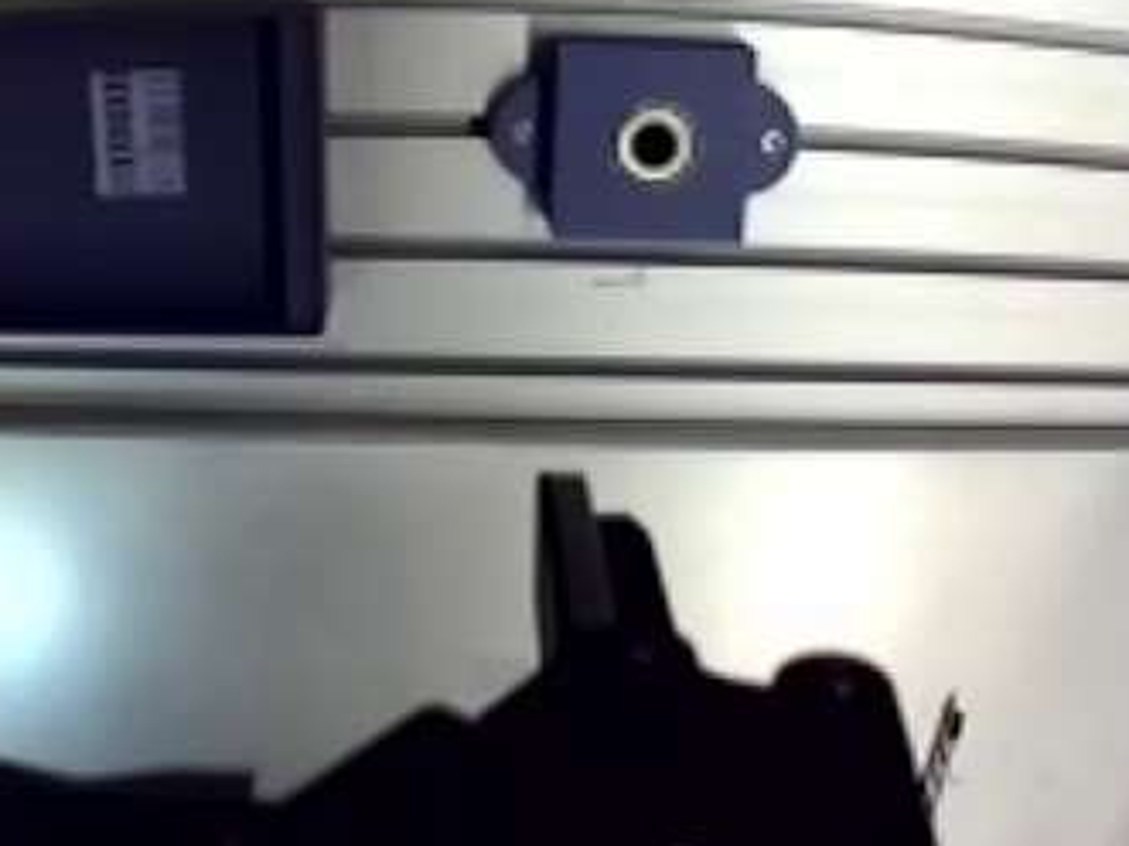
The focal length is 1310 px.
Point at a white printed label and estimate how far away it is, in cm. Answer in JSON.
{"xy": [131, 97], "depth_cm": 49.1}
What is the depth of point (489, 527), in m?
0.553
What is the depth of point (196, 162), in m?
0.501
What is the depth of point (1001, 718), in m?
0.595
